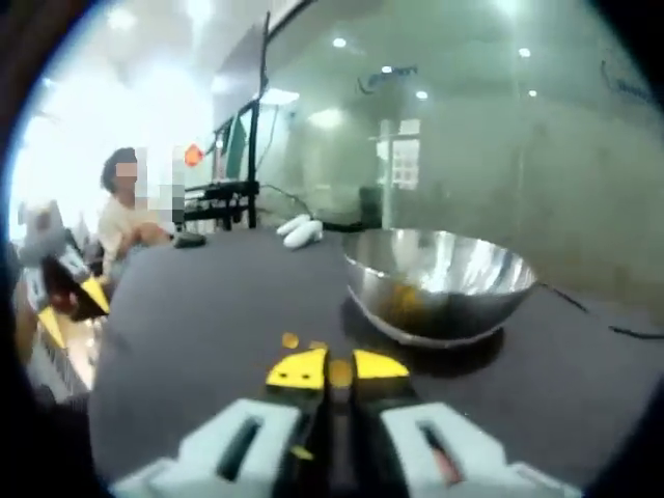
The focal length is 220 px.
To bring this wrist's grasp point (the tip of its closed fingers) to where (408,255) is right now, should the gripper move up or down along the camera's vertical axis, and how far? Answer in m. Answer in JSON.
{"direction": "up", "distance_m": 0.050}

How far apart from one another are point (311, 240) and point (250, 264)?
0.200 m

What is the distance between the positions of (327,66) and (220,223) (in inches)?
57.01

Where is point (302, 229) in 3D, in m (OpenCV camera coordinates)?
(-0.095, -0.053, 0.525)

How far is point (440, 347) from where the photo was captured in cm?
15.5

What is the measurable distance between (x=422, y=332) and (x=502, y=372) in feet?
0.379

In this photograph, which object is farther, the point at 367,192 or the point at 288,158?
the point at 288,158

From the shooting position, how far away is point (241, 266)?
0.387 meters

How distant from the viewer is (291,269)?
389mm

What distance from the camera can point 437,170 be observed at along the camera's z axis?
532 millimetres

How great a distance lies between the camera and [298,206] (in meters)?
1.088

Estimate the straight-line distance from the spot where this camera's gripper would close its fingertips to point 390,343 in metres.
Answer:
0.095

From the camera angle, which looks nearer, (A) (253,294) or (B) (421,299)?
(B) (421,299)

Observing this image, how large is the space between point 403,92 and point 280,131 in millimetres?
836

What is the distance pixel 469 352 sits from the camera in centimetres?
18.1

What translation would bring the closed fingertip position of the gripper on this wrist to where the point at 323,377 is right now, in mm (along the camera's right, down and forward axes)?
(-19, -1, -45)

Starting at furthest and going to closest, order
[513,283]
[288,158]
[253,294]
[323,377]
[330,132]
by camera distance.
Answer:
[288,158] → [330,132] → [253,294] → [513,283] → [323,377]

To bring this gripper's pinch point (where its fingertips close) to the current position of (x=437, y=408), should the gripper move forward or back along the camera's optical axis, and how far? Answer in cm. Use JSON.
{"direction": "back", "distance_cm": 7.5}

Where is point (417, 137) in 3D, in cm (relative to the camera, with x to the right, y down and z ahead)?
(22.2, -33.2, 54.7)

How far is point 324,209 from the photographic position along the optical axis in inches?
37.35

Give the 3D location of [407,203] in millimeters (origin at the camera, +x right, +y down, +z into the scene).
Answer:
(203, -146, 641)

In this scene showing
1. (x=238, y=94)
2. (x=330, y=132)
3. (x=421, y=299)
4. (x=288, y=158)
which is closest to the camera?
(x=421, y=299)

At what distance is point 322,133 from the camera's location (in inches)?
33.61

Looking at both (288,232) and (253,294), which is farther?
(288,232)

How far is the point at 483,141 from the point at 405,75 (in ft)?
1.099

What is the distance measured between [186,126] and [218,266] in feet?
10.216

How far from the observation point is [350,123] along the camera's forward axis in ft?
2.380
